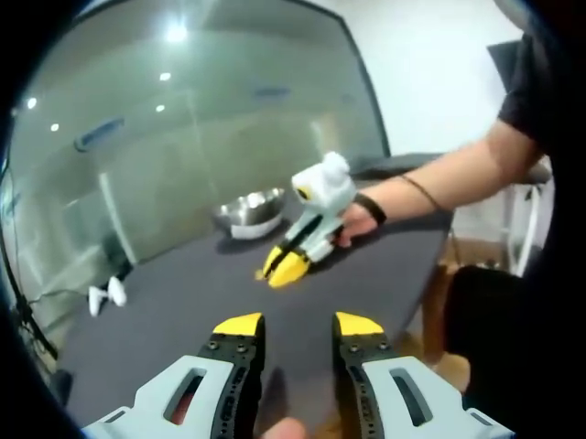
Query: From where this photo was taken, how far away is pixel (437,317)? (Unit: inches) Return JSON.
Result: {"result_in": 12.7}
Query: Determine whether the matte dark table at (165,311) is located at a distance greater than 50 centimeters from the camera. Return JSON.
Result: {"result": false}
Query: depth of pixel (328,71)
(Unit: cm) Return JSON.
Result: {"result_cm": 97.6}
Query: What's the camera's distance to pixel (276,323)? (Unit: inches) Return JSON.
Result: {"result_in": 7.8}
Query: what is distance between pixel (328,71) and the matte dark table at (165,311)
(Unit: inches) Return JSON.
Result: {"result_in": 55.6}
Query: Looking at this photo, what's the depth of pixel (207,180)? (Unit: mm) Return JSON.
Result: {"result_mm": 689}
